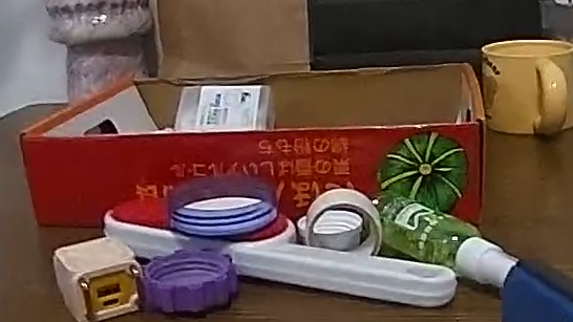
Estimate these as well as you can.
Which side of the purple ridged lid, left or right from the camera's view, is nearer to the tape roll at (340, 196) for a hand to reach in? right
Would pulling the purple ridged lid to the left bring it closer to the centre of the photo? no
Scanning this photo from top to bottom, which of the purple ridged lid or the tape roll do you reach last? the purple ridged lid
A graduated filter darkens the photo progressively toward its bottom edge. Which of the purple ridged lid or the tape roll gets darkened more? the purple ridged lid
